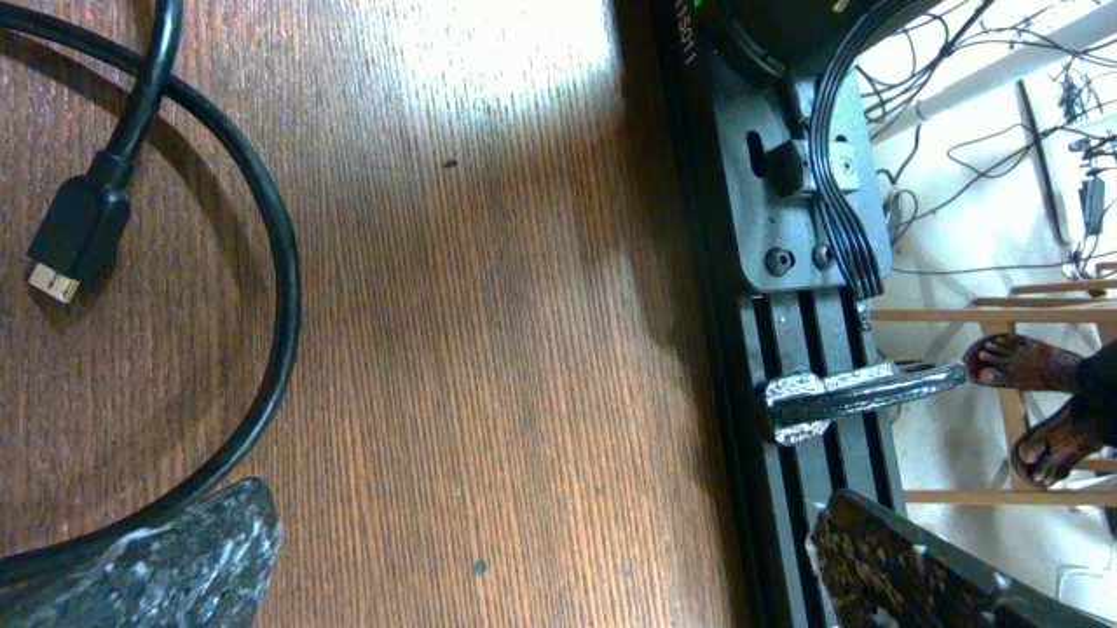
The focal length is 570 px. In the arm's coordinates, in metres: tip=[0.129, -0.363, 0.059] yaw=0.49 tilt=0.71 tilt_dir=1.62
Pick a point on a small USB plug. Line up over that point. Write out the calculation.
Small USB plug: at (72, 252)
Where the gripper would land: (469, 472)
Gap right in the image: about -0.095 m
Gap up in the image: about 0.051 m
Image right, in the arm's axes = (cos(yaw), sin(yaw)) = (cos(0.49), sin(0.49)) = (0.882, 0.471)
Image up, in the arm's axes = (-sin(yaw), cos(yaw)) = (-0.471, 0.882)
Move = gap right * image right + gap up * image up = -0.095 * (0.882, 0.471) + 0.051 * (-0.471, 0.882) = (-0.108, 0.000) m
Goal = tip + move = (0.129, -0.363) + (-0.108, 0.000) = (0.021, -0.363) m
Distance to move = sqrt((-0.108)^2 + 0.000^2) = 0.108 m
Already lined up (within 0.02 m)? 0.108 >= 0.02, so no
